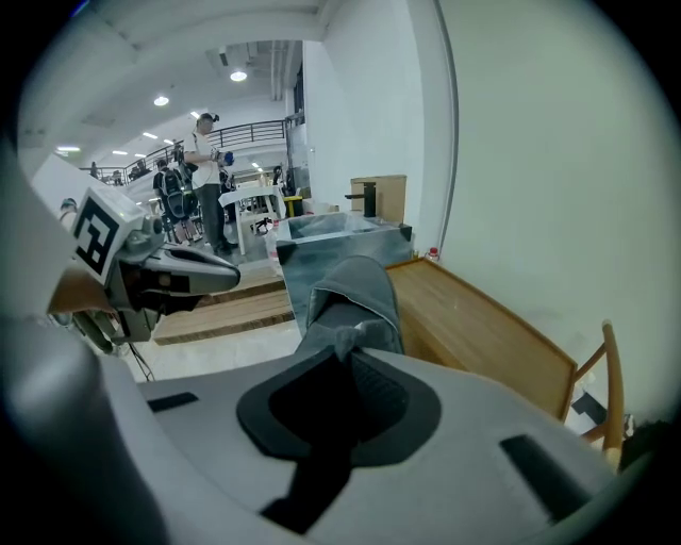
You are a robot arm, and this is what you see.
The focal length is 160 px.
Q1. For point x=416, y=219 and point x=246, y=194, which is farther from the camera? Reply in plain English.
A1. Point x=246, y=194 is the more distant one.

Q2. For point x=304, y=195 and point x=242, y=314, which is farther from the camera? Reply in plain English.
A2. Point x=304, y=195 is the more distant one.

Q3. Measure how far point x=475, y=240 and point x=377, y=233 are from each other. [cm] Reply in plain English.
A3. The distance is about 40.5 centimetres.

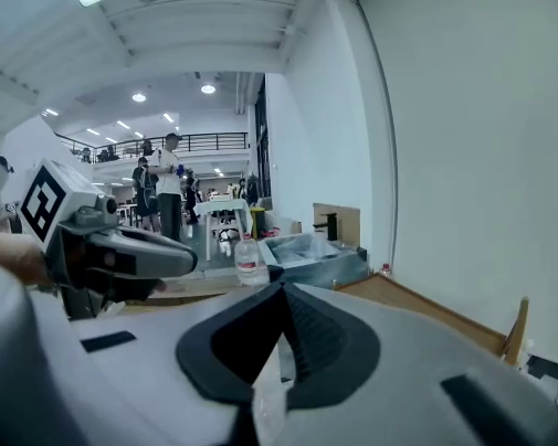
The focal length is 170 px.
Q4. For point x=386, y=120 and point x=320, y=110, which is farther from the camera? Reply in plain English.
A4. Point x=320, y=110 is the more distant one.

Q5. For point x=251, y=182 and point x=334, y=225, which is farther from the camera? Reply in plain English.
A5. Point x=251, y=182 is the more distant one.

Q6. Measure how far point x=253, y=216 and point x=386, y=120 are from each other. [cm] Reply in plain English.
A6. The distance is about 262.6 centimetres.

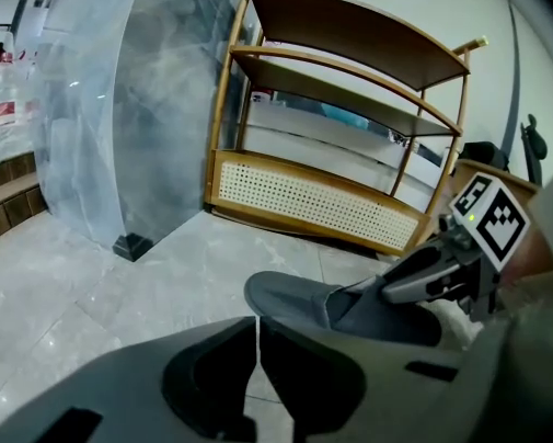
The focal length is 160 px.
Q7. For point x=277, y=261 and point x=378, y=316, which is farther from the camera? Reply in plain English.
A7. Point x=277, y=261 is the more distant one.

Q8. For point x=106, y=159 and point x=376, y=103, which is farther from the camera? Reply in plain English.
A8. Point x=376, y=103 is the more distant one.

Q9. Measure how far point x=277, y=261 and point x=106, y=159 are from each other. [cm] Reply in plain English.
A9. The distance is about 37.3 centimetres.

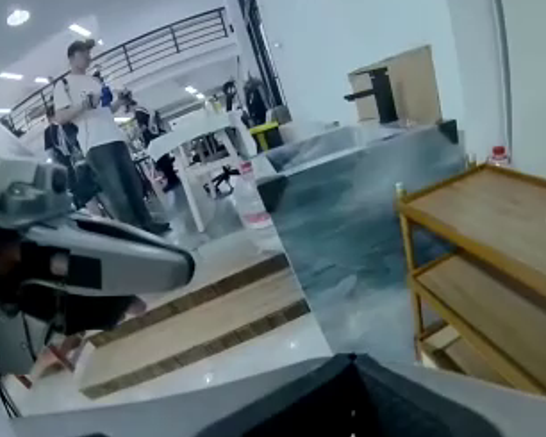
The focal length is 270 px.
Q10. For point x=190, y=65 and point x=434, y=345, which is farther from the camera? Reply in plain English.
A10. Point x=190, y=65 is the more distant one.

Q11. For point x=329, y=261 and point x=355, y=141, which is farther from the camera? Reply in plain English.
A11. Point x=355, y=141 is the more distant one.

Q12. Measure how far point x=434, y=345 and point x=329, y=261 are from each other. [cm] Reply in plain English.
A12. The distance is about 52.6 centimetres.

